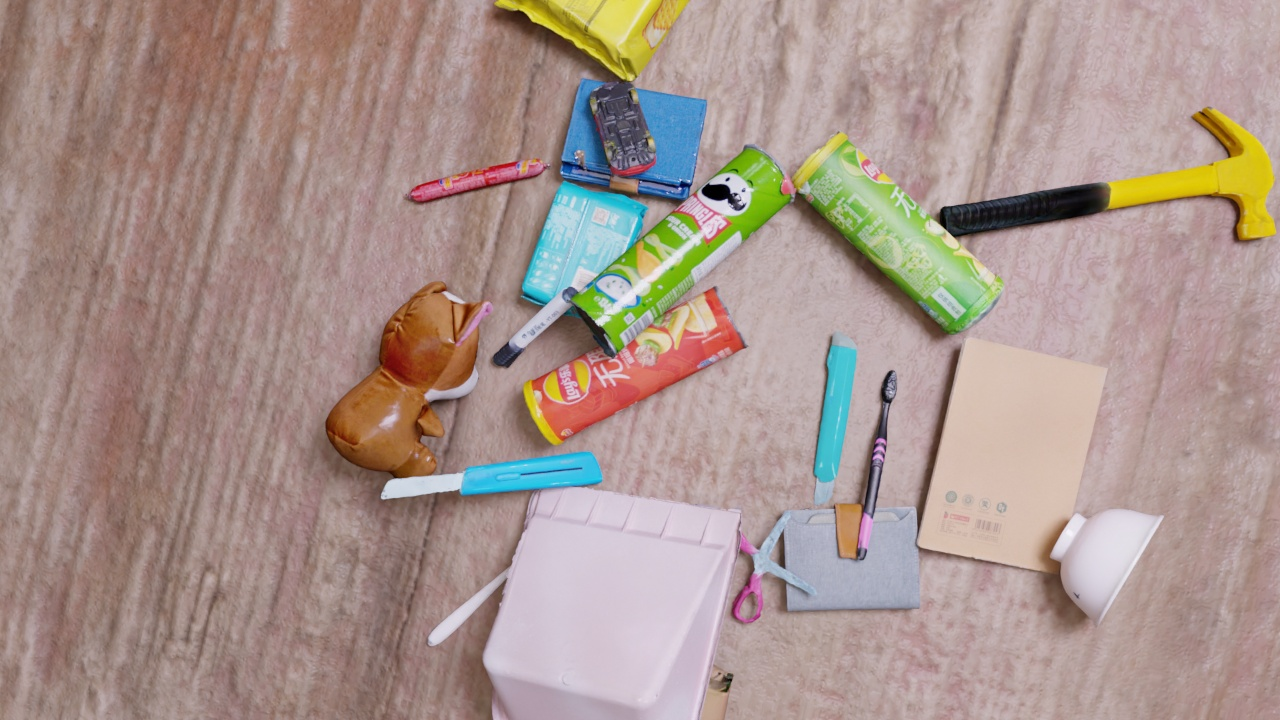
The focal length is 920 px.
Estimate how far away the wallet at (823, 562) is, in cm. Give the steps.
Edge pixels: (783, 557), (918, 557)
Actual span ≈ 13.3 cm
Span in the image = 918 - 783 = 135 px
Distance from the camera = focal length · actual span / span in the image = 920 · 13.3 / 135 = 90.6 cm
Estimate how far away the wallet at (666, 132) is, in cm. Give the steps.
Edge pixels: (568, 128), (698, 152)
Actual span ≈ 13.2 cm
Span in the image = √((698 - 568)² + (152 - 128)²) = 132 px
Distance from the camera = focal length · actual span / span in the image = 920 · 13.2 / 132 = 92.0 cm
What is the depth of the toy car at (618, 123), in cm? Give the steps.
Edge pixels: (606, 82), (638, 174)
Actual span ≈ 9.4 cm
Span in the image = √((638 - 606)² + (174 - 82)²) = 97 px
Distance from the camera = focal length · actual span / span in the image = 920 · 9.4 / 97 = 89.2 cm
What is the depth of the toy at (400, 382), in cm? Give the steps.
Edge pixels: (445, 284), (358, 466)
Actual span ≈ 19.8 cm
Span in the image = √((445 - 358)² + (466 - 284)²) = 202 px
Distance from the camera = focal length · actual span / span in the image = 920 · 19.8 / 202 = 90.2 cm
